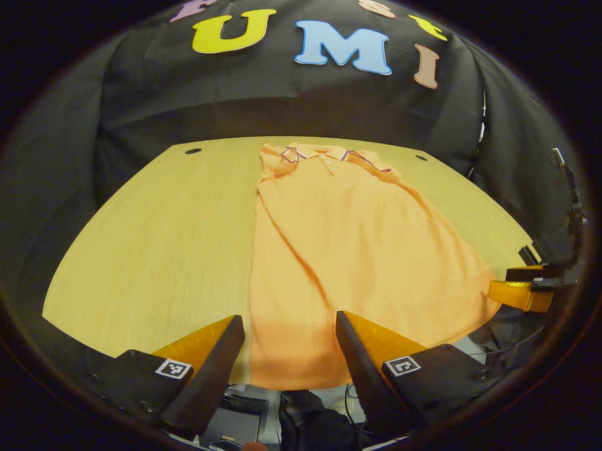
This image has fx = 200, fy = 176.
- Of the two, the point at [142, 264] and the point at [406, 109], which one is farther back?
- The point at [406, 109].
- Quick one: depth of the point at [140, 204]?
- 0.311 m.
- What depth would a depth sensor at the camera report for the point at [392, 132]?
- 0.738 m.
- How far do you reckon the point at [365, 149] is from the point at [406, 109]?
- 0.341 m.
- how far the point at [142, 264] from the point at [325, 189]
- 0.350 m.
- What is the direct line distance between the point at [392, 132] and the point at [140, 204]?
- 0.951 m.
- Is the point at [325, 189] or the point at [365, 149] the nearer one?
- The point at [325, 189].
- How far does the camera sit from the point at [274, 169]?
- 0.418 m.
